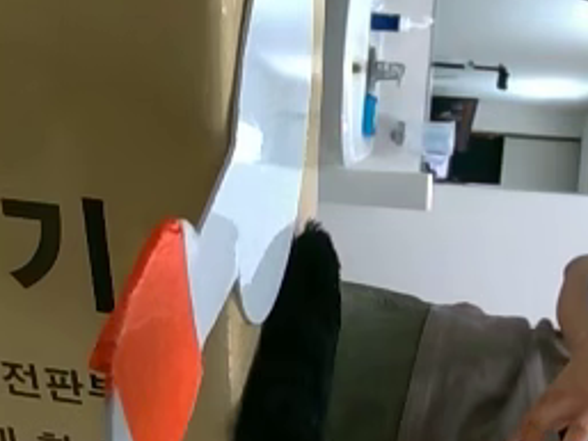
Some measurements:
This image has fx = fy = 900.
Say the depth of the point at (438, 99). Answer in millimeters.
I'd say 2703 millimeters.
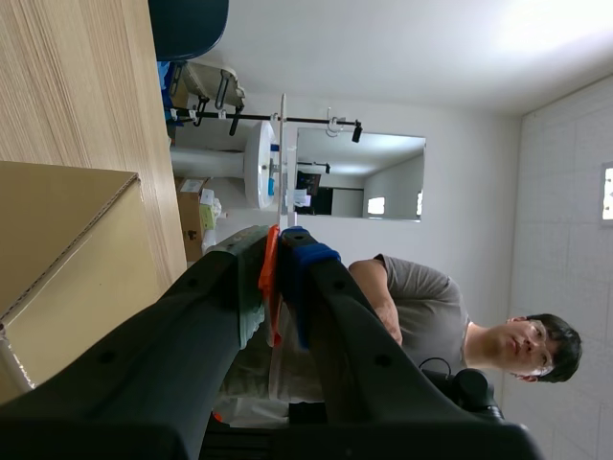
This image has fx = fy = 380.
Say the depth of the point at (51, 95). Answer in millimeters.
I'd say 274 millimeters.
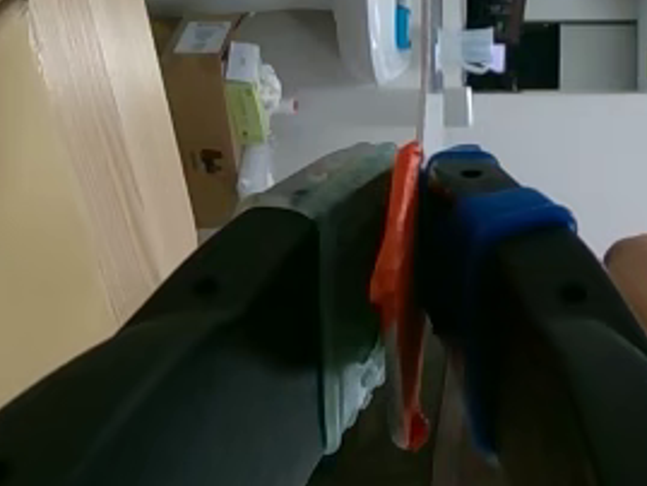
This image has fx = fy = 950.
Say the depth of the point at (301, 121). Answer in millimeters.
I'd say 2446 millimeters.
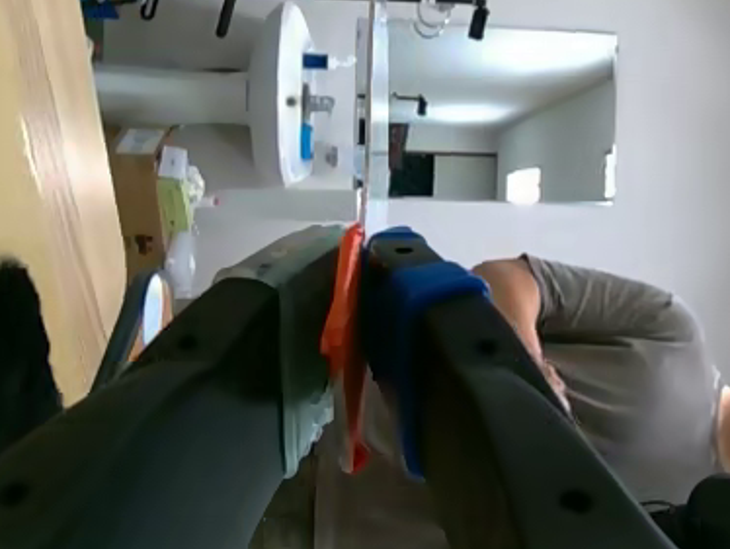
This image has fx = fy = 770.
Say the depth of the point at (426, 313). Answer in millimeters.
I'd say 98 millimeters.
